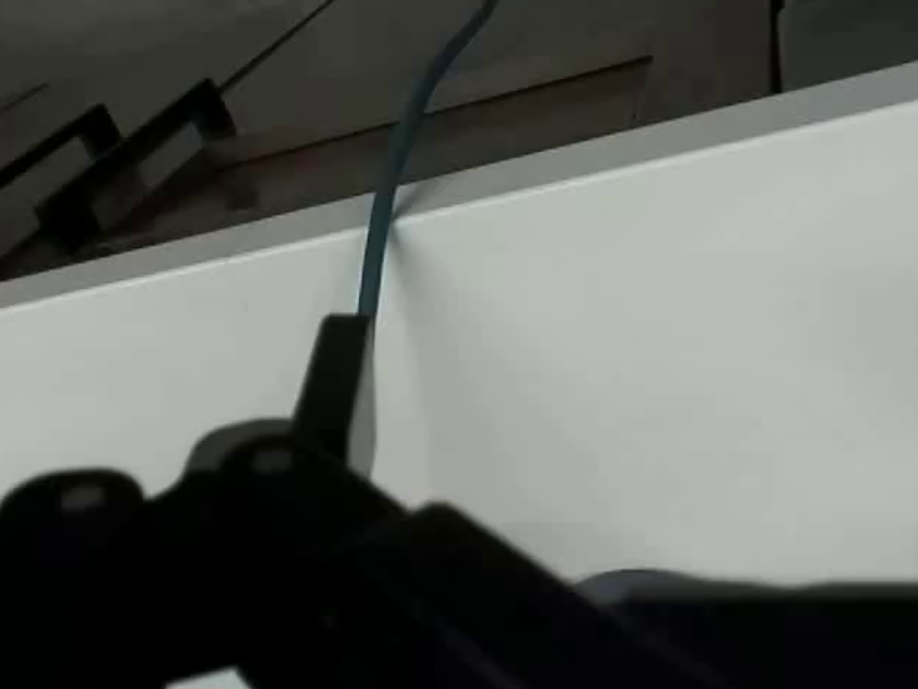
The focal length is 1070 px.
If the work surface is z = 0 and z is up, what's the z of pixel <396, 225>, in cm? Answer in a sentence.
It's 0.0 centimetres up.

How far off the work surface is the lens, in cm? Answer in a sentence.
It's 38.4 centimetres up.

